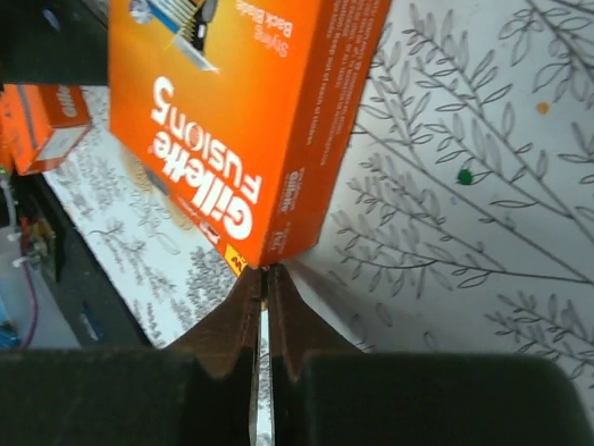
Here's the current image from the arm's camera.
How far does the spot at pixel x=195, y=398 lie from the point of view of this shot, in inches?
Approx. 1.4 inches.
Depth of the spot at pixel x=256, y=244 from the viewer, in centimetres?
Approx. 13.1 centimetres.
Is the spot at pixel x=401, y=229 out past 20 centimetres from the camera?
No.
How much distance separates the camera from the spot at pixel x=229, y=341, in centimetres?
Approx. 8.3 centimetres.
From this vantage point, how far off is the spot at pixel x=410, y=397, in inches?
Approx. 1.3 inches.
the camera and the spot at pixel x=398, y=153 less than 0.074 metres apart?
No.
